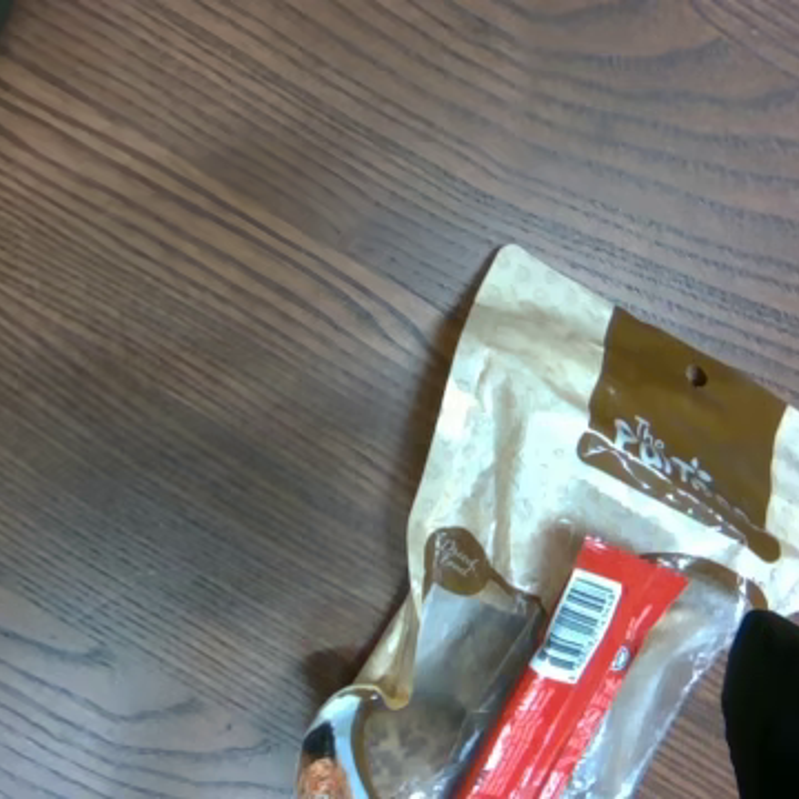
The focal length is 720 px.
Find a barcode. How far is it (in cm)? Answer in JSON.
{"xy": [591, 595], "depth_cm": 20.3}
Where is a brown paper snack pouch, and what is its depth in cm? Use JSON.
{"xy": [615, 442], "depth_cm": 21.2}
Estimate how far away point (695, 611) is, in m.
0.216
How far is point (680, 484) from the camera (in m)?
0.214
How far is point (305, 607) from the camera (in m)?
0.255
